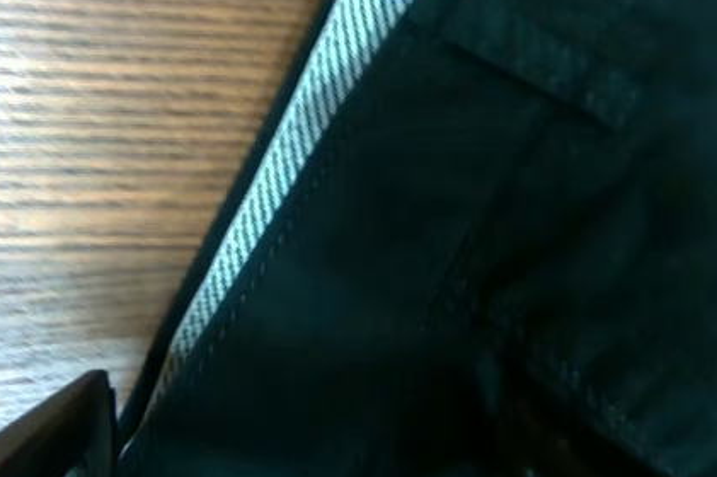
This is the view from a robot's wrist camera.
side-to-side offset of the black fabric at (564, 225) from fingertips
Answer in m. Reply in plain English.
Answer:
Something like 0.055 m to the right.
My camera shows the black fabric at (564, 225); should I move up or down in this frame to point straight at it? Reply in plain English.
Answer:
Up, in the image.
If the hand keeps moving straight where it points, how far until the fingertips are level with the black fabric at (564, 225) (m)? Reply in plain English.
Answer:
Around 0.033 m to go.
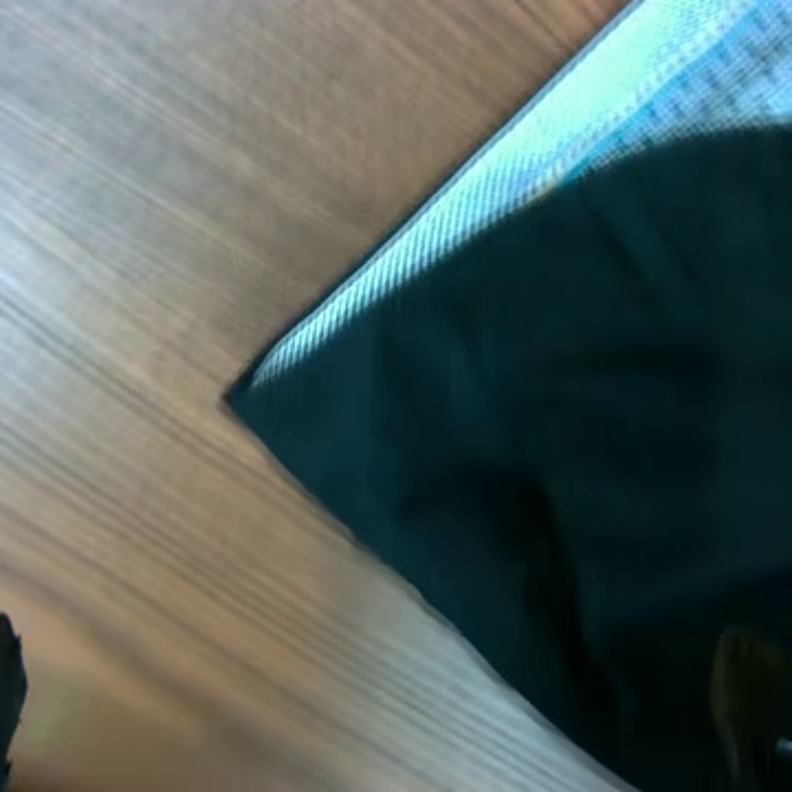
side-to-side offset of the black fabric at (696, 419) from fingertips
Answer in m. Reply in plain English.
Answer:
Something like 0.098 m to the right.
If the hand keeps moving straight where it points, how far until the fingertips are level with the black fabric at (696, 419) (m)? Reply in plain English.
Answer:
Around 0.119 m to go.
